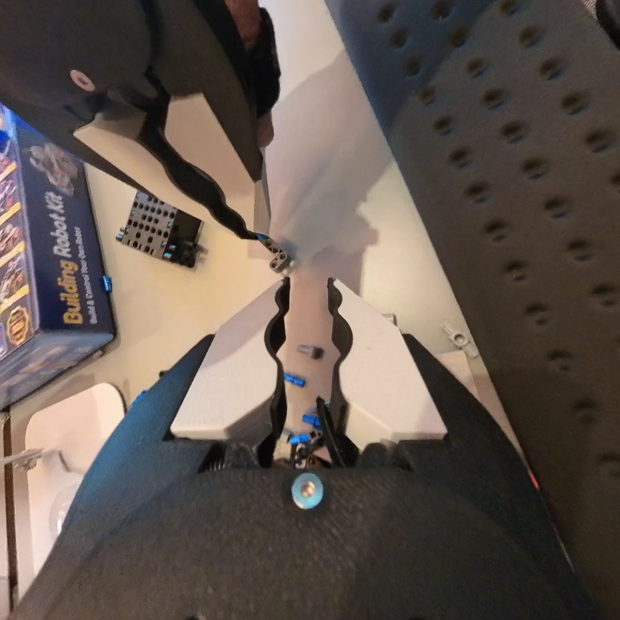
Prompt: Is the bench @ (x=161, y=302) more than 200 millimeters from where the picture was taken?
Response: Yep.

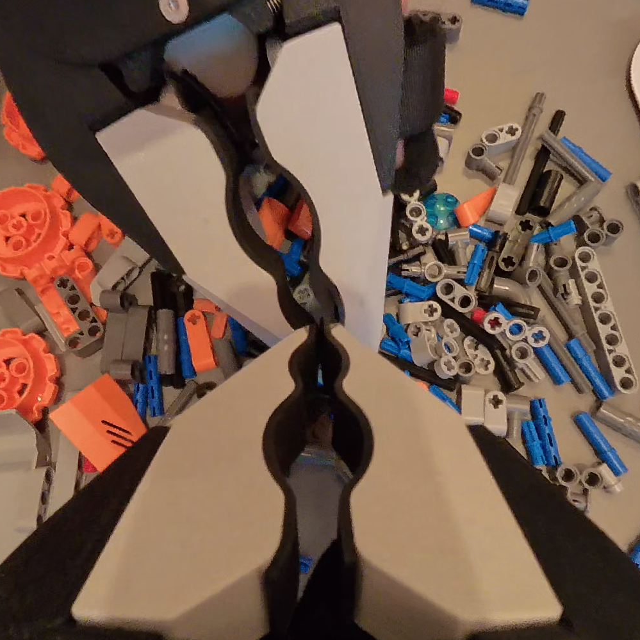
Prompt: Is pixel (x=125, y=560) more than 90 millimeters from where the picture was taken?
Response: Nope.

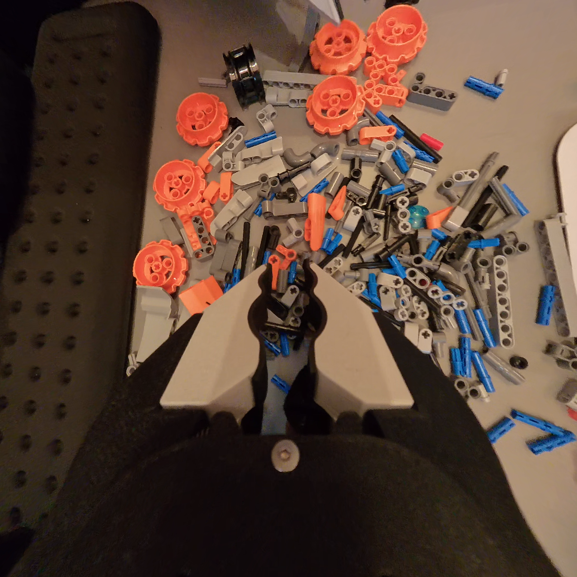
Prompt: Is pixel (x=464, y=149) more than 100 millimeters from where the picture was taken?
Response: Yep.

